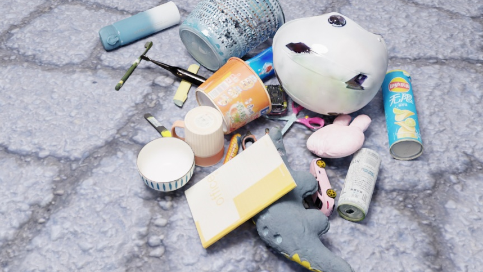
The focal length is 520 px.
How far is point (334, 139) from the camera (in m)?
1.08
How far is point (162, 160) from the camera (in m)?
1.02
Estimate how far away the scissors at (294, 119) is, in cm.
117.6
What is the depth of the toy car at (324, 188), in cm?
102.5
